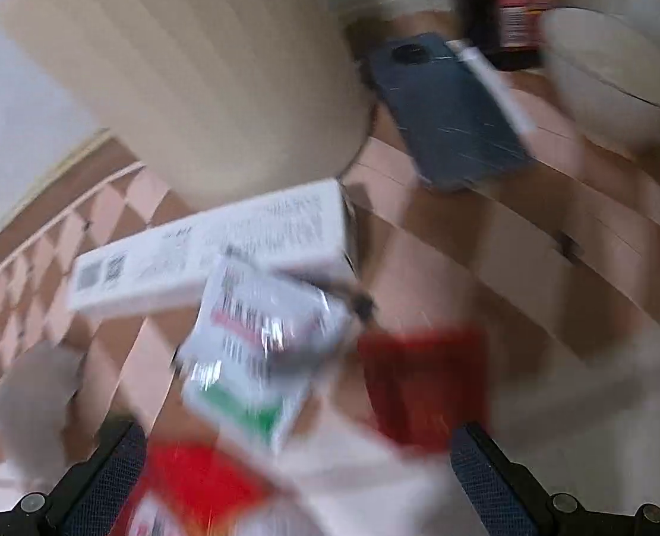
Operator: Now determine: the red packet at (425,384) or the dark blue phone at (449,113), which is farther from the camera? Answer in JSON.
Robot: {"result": "dark blue phone"}
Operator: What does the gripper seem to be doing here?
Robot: It seems to be reaching toward the small packets on the patterned surface, perhaps to pick one up.
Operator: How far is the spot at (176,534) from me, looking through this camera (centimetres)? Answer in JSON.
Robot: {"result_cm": 15.2}
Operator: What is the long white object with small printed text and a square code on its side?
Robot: A white box
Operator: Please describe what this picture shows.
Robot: A blurry close view of a diamond-patterned surface holding a white box, small packets, a dark phone, a white bowl and a large cream container, with two black gripper fingers at the bottom.
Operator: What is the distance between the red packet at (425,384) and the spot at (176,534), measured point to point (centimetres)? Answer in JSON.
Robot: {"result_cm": 16.1}
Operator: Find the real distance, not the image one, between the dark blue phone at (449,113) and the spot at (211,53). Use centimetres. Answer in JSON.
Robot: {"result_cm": 14.7}
